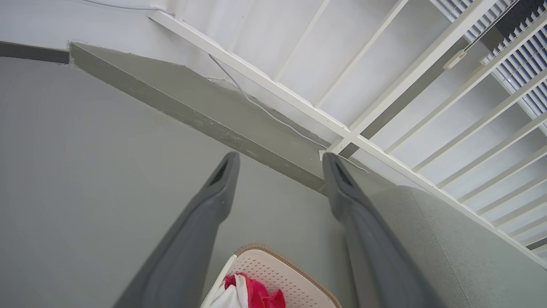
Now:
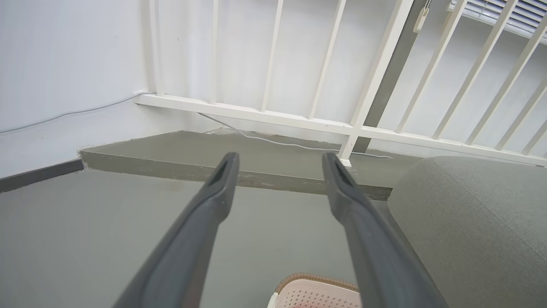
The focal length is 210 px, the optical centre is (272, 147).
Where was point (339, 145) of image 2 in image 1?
[328, 143]
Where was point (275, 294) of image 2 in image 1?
[234, 256]
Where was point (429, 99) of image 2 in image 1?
[424, 135]
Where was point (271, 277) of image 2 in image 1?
[228, 239]
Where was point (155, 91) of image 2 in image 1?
[174, 13]
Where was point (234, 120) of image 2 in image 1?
[241, 79]
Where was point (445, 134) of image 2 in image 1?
[423, 171]
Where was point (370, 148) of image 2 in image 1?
[353, 156]
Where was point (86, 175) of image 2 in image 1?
[68, 72]
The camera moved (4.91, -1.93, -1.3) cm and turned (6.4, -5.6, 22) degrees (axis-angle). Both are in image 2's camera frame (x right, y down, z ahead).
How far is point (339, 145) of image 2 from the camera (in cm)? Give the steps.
Same point in image 1: (328, 143)
Lens distortion: small
Without the rotation = (328, 143) rotated by (-6.4, 5.6, -22) degrees = (349, 141)
Shift in x = 349 − 339 = 10 px
Pixels from centre = 349 − 272 = 77 px
Depth = (focal length × move right − pixels from centre × move ahead) / shift = (210 × 4.91 − 77 × (-1.3)) / 10 = (1031.1 − (-100.1)) / 10 = 1131.2 / 10 = 113.1 cm
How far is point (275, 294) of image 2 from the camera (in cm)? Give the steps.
Same point in image 1: (234, 256)
Lens distortion: small
Without the rotation = (234, 256) rotated by (-6.4, 5.6, -22) degrees = (303, 290)
Shift in x = 303 − 275 = 28 px
Pixels from centre = 303 − 272 = 31 px
Depth = (focal length × move right − pixels from centre × move ahead) / shift = (210 × 4.91 − 31 × (-1.3)) / 28 = (1031.1 − (-40.3)) / 28 = 1071.4 / 28 = 38.3 cm
